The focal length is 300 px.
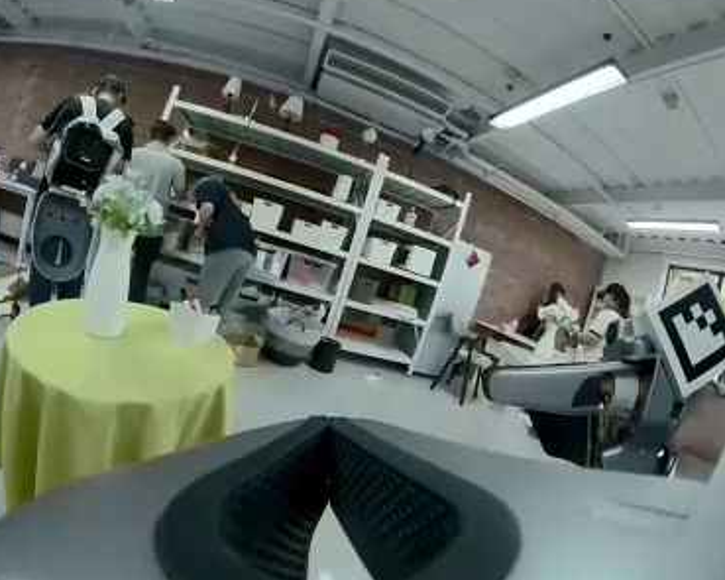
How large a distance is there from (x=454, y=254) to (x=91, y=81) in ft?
14.028

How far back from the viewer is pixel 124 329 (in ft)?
1.732

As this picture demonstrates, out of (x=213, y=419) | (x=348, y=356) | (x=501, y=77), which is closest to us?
(x=213, y=419)

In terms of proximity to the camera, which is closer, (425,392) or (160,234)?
(160,234)

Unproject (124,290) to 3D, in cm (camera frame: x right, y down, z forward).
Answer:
(-48.1, 0.3, 49.1)

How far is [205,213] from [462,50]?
2.257m

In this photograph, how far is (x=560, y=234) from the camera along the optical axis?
164.75 inches

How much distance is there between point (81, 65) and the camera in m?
1.859

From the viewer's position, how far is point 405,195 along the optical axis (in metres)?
3.033

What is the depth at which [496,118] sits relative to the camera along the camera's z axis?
214.3cm

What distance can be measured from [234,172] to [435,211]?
7.306ft

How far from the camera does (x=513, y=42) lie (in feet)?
5.408

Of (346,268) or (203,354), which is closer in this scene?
(203,354)

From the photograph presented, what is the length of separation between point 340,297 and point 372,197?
3.013ft

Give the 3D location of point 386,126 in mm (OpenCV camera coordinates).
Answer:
(287, -1759, 2977)

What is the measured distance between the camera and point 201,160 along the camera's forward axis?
2.027 meters

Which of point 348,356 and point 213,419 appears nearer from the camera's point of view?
point 213,419

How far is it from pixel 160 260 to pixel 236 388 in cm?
135.6

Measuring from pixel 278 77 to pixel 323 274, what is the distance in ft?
6.813

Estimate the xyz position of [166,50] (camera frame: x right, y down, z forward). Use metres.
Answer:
(-1.951, -2.504, 2.127)

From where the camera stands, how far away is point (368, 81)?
2.254m

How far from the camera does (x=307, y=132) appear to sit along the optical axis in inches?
110.55

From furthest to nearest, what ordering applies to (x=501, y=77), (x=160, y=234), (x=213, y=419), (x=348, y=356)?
(x=348, y=356)
(x=501, y=77)
(x=160, y=234)
(x=213, y=419)
